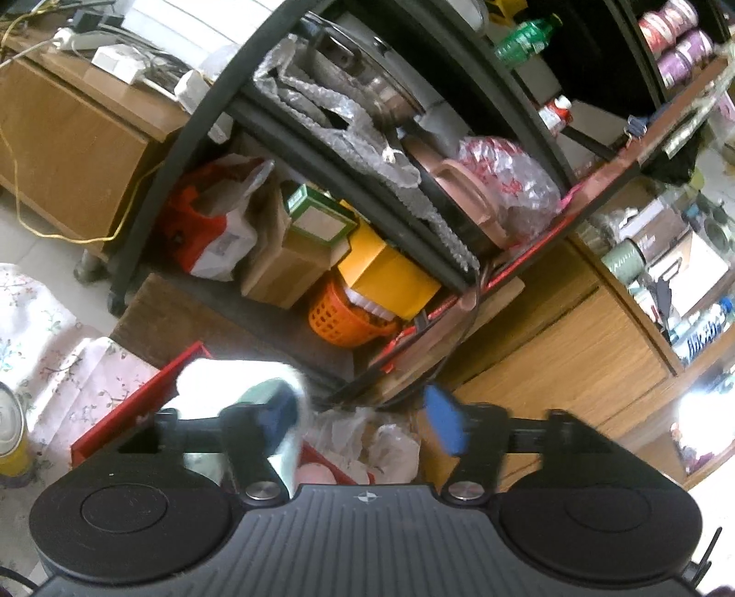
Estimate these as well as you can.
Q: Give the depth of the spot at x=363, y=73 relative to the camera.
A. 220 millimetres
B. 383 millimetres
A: B.
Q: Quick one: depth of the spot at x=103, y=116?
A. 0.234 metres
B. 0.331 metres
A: B.
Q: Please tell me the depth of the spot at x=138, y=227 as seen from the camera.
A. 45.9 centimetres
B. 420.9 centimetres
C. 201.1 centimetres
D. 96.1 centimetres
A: A.
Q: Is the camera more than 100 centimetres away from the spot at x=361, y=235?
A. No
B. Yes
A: A.
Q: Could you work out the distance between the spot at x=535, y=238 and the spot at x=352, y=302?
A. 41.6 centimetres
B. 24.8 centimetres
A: A.
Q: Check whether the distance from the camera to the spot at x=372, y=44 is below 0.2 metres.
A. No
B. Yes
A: A.
